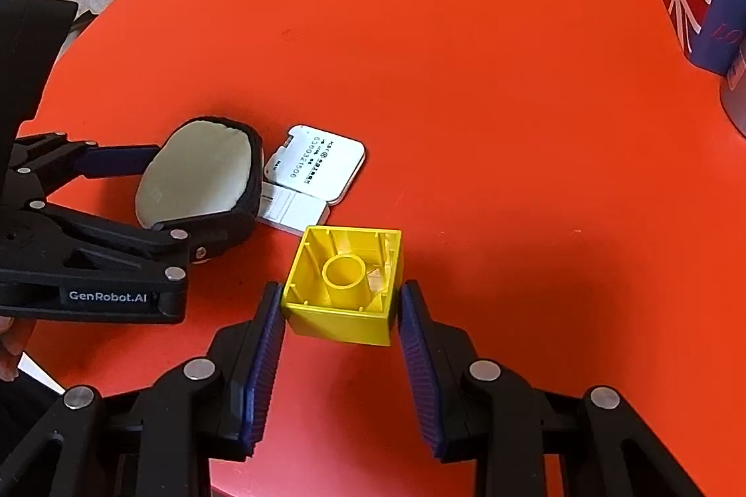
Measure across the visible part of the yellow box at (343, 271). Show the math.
Actual size ≈ 3.5 cm
Edges: (333, 340), (350, 228)
Size in pixels = sqrt((350 - 333)^2 + (340 - 228)^2) = 113 px
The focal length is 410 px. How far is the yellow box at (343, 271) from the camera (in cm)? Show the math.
Distance = focal length * actual size / size in pixels = 410 * 3.5 / 113 = 12.7 cm
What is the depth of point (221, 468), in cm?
14.7
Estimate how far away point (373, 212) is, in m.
0.20
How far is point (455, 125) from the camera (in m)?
0.22
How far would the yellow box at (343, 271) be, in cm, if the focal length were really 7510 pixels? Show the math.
Distance = focal length * actual size / size in pixels = 7510 * 3.5 / 113 = 232.6 cm
